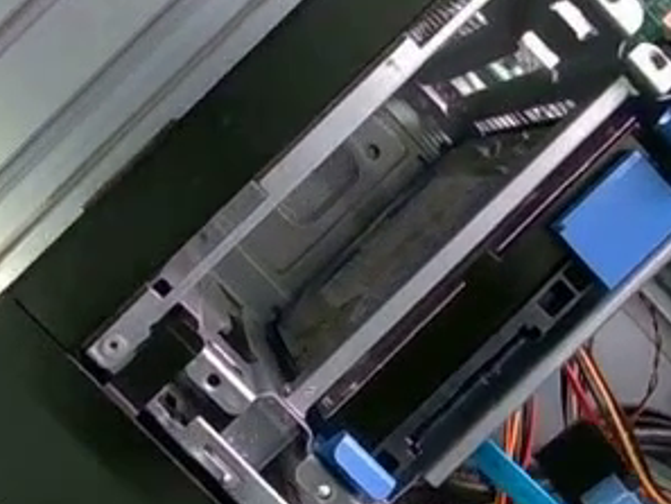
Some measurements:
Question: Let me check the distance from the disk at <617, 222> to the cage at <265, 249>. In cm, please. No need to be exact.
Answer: 17

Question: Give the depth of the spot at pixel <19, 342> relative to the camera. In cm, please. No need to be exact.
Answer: 18

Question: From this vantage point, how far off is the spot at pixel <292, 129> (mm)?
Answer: 181

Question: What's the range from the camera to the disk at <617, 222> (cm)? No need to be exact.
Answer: 21

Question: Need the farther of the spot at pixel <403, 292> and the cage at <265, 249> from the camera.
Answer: cage at <265, 249>

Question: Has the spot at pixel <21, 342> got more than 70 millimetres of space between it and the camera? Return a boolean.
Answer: true

